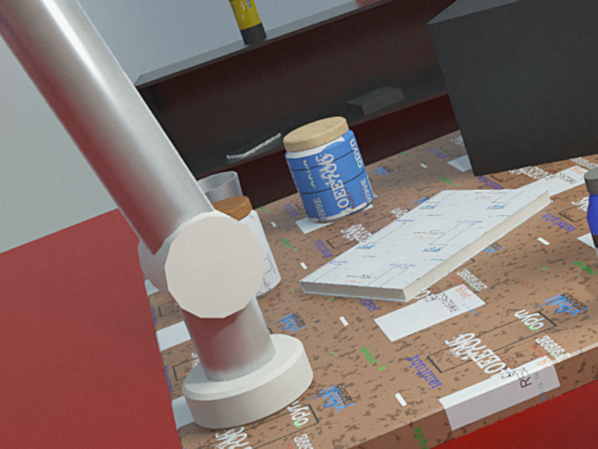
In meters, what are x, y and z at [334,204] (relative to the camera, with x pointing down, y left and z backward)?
(-0.024, -0.042, -1.477)

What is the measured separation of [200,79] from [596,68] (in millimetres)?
1987

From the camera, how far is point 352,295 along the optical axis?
1225 millimetres

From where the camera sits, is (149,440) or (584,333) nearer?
(584,333)

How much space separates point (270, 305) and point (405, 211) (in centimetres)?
23.5

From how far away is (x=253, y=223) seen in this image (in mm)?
1303

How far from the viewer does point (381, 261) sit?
1.25 m

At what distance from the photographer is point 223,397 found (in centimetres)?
101.3

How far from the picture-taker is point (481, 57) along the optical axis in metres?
1.40

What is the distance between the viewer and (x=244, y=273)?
1.00 metres

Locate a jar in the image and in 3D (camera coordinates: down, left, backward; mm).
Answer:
[328, 170], at (-64, -35, -1465)

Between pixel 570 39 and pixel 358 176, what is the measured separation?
0.30 meters

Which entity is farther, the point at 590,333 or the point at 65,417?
the point at 65,417

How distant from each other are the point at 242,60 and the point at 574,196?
203.0cm

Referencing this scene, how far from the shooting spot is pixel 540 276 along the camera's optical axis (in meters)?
1.11

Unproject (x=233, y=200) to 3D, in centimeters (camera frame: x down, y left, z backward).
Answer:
(-2.6, 7.1, -132.4)

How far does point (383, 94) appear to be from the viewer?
3117mm

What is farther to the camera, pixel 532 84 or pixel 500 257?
pixel 532 84
